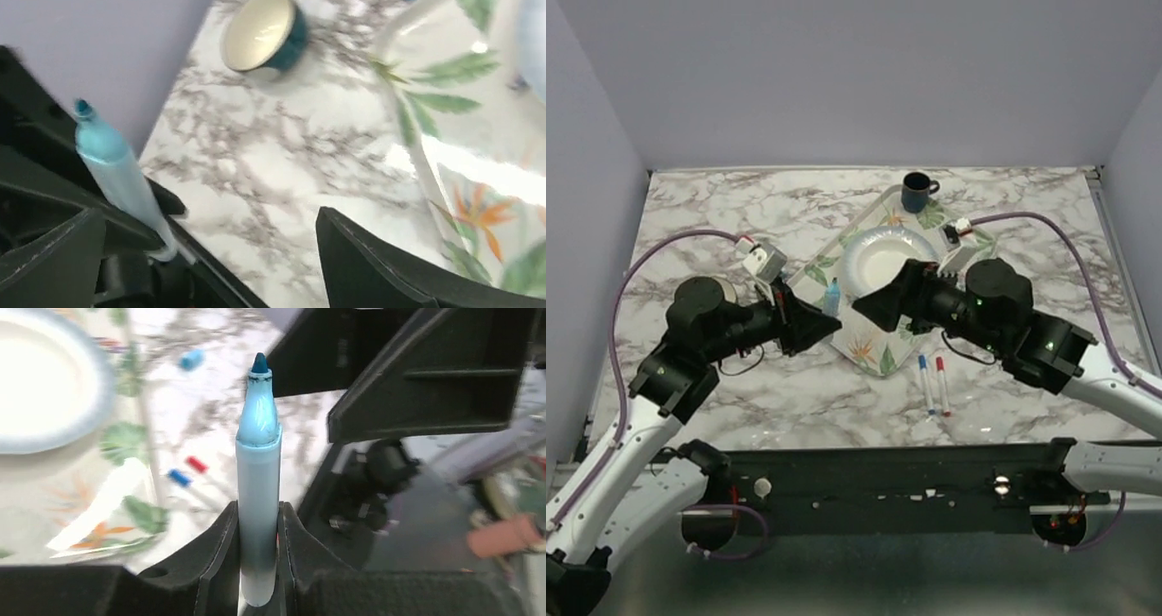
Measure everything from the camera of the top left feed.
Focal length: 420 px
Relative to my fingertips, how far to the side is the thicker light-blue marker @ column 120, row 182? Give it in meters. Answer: About 0.036 meters left, I think.
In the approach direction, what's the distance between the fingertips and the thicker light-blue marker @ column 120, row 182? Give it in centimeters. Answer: I'd say 2.1 centimeters.
